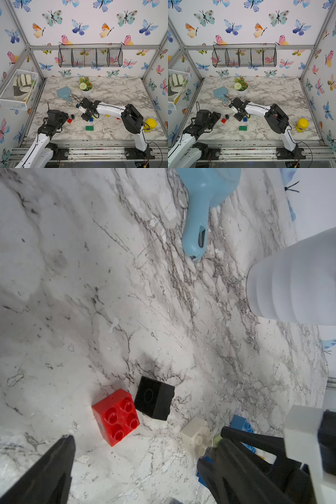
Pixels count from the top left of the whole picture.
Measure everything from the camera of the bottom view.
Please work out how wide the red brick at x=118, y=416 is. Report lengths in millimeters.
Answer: Approximately 34 millimeters.
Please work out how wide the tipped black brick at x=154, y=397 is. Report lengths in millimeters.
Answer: Approximately 37 millimeters.
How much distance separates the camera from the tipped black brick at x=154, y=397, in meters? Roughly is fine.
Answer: Approximately 0.18 meters.
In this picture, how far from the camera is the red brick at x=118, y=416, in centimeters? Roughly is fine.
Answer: Approximately 16 centimeters.
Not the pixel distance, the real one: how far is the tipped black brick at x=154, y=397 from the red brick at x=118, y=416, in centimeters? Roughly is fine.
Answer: Approximately 4 centimeters.
